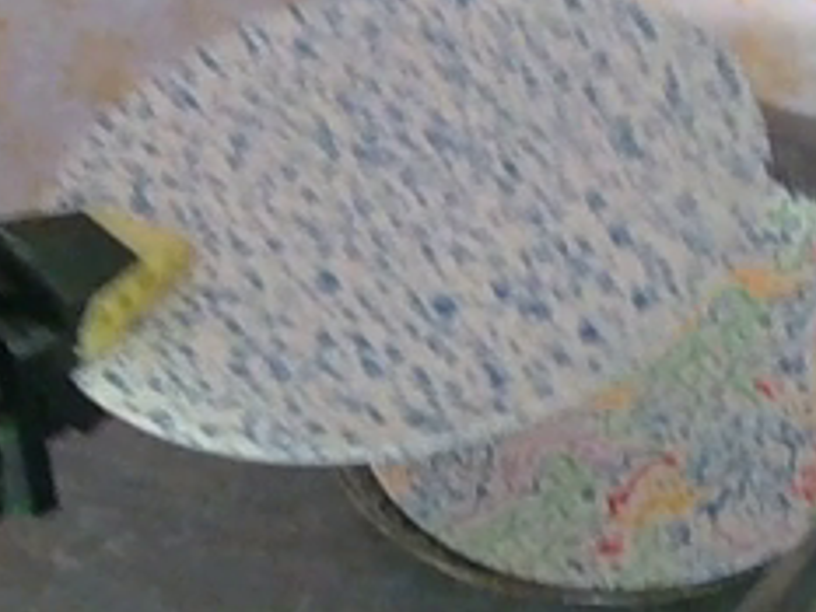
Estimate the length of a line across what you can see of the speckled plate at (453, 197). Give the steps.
True size: about 18.5 cm
Edges: (198, 248), (764, 174)
Apparent size = sqrt((764 - 198)^2 + (248 - 174)^2) = 571 px
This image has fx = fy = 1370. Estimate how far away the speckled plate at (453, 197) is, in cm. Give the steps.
Depth = focal length * true size / apparent size = 1370 * 18.5 / 571 = 44.4 cm
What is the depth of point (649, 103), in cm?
47.6
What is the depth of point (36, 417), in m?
0.428
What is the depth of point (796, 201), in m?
0.658
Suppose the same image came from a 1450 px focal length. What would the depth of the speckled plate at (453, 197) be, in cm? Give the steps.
Depth = focal length * true size / apparent size = 1450 * 18.5 / 571 = 47.0 cm
